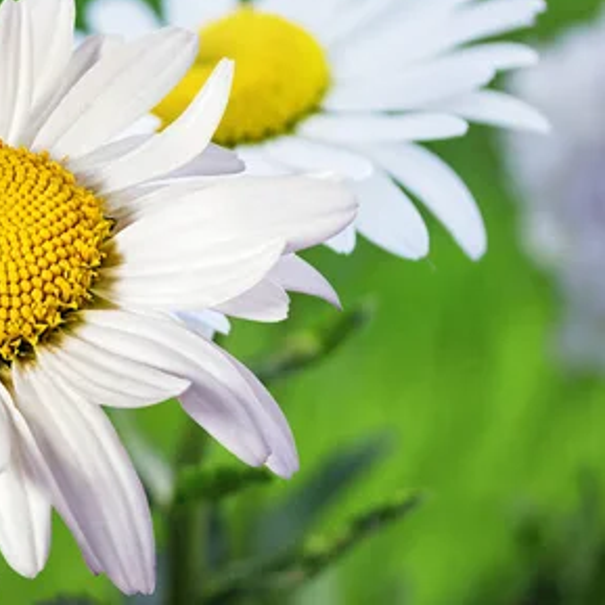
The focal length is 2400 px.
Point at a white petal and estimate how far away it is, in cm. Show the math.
Position in the image: (241, 214)
Edges: (118, 235), (354, 199)
Apparent size = sqrt((354 - 118)^2 + (235 - 199)^2) = 239 px
True size: about 2.1 cm
Depth = focal length * true size / apparent size = 2400 * 2.1 / 239 = 21.1 cm
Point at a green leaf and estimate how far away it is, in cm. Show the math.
Position in the image: (312, 344)
Edges: (258, 375), (373, 308)
Apparent size = sqrt((373 - 258)^2 + (375 - 308)^2) = 133 px
True size: about 1.5 cm
Depth = focal length * true size / apparent size = 2400 * 1.5 / 133 = 27.1 cm
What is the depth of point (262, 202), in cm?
20.5
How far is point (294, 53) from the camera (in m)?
0.281
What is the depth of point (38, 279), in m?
0.210
